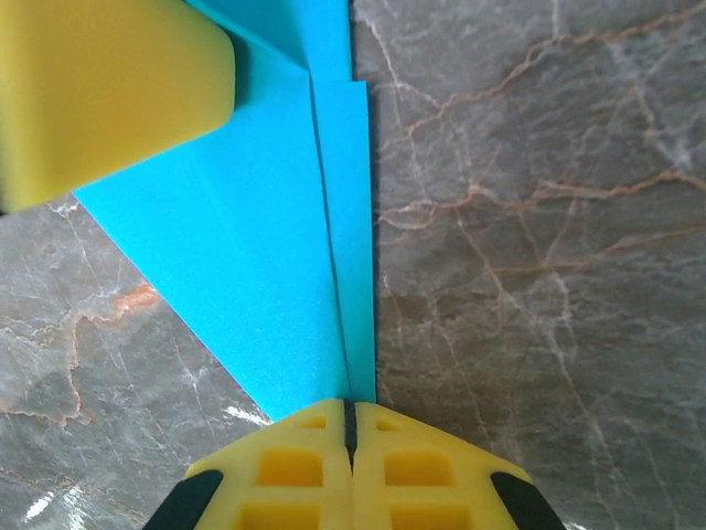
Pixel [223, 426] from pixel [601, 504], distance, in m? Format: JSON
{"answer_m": 0.088}

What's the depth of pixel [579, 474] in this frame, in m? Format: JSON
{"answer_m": 0.074}

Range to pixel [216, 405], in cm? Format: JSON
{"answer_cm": 11.3}

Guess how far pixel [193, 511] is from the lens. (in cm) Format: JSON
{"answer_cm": 5.5}

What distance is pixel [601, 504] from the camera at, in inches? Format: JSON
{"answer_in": 2.9}

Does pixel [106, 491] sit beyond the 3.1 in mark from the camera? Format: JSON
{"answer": true}

